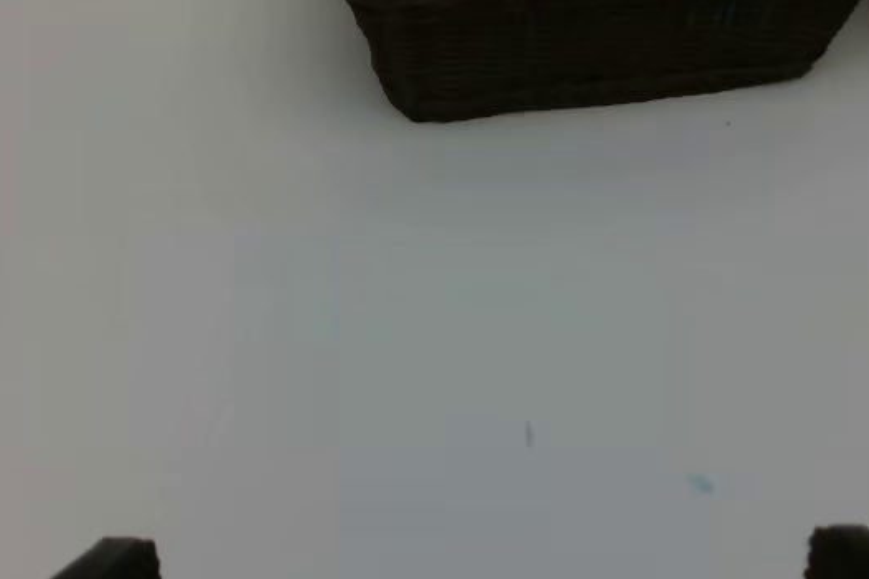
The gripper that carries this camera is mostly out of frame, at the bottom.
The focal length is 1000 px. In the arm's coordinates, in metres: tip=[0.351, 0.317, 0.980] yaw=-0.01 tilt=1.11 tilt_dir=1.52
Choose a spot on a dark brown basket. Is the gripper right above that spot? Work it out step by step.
Dark brown basket: pixel (610, 53)
Spot straight below the gripper: below the picture
Gap right in the picture: about 0.077 m
Gap up in the picture: about 0.307 m
Picture right, in the arm's axes = (cos(yaw), sin(yaw)) = (cos(-0.01), sin(-0.01)) = (1.000, -0.010)
Picture up, in the arm's axes = (-sin(yaw), cos(yaw)) = (0.010, 1.000)
Move = gap right * picture right + gap up * picture up = 0.077 * (1.000, -0.010) + 0.307 * (0.010, 1.000) = (0.080, 0.306) m
Goal = tip + move = (0.351, 0.317) + (0.080, 0.306) = (0.431, 0.623) m
Distance to move = sqrt(0.080^2 + 0.306^2) = 0.316 m
Lined up (within 0.02 m)? 0.316 >= 0.02, so no
